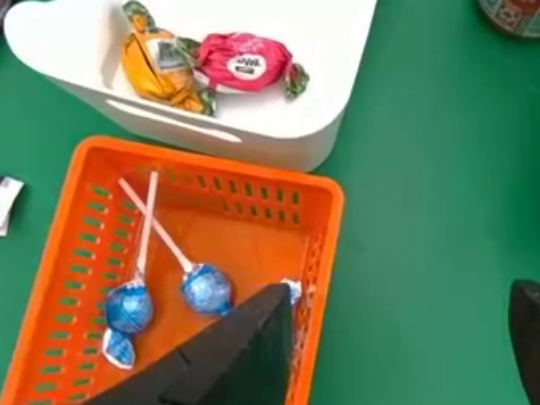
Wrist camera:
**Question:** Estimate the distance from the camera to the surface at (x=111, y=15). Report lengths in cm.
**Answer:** 26.9

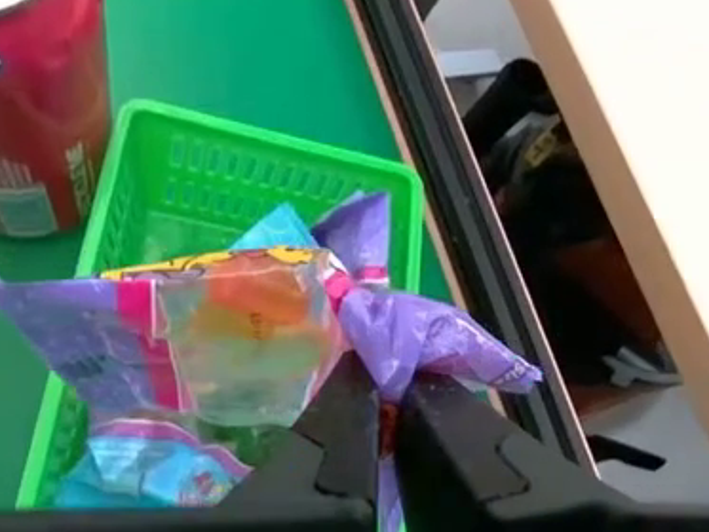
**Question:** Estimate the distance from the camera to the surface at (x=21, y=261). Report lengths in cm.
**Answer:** 23.5

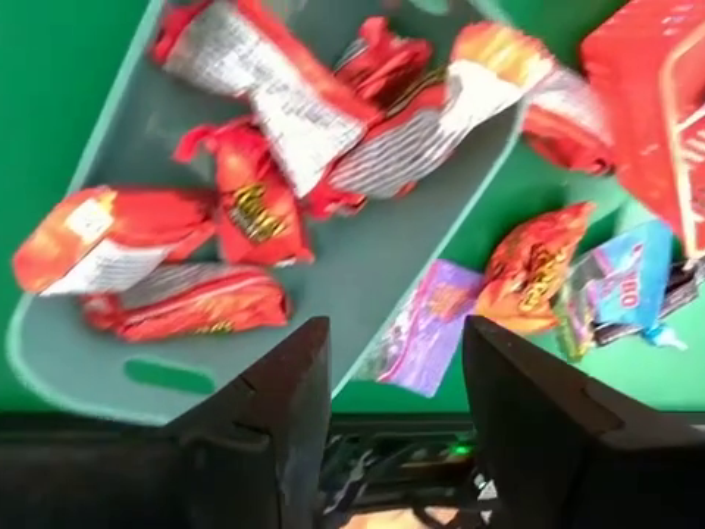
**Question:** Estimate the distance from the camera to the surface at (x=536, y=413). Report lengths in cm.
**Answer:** 7.6

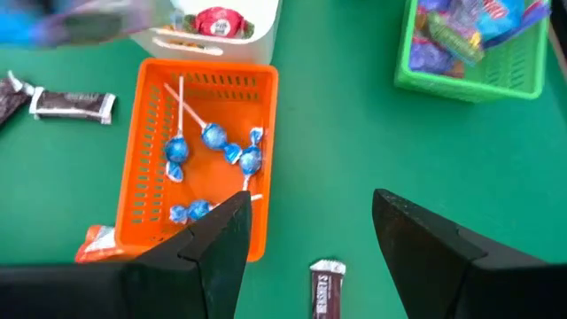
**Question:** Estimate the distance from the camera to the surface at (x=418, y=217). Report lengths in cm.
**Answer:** 7.9

